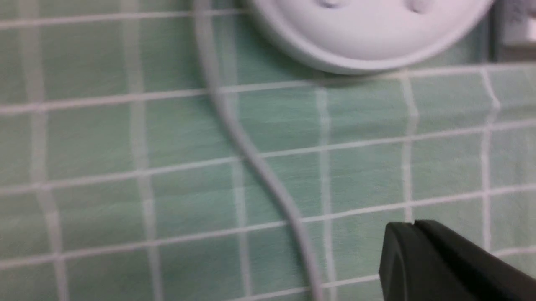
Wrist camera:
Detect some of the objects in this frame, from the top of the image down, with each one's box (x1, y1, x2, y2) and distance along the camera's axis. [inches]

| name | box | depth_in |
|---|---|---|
| white round plastic device | [247, 0, 493, 74] | 7.0 |
| gray cable | [194, 0, 323, 301] | 7.8 |

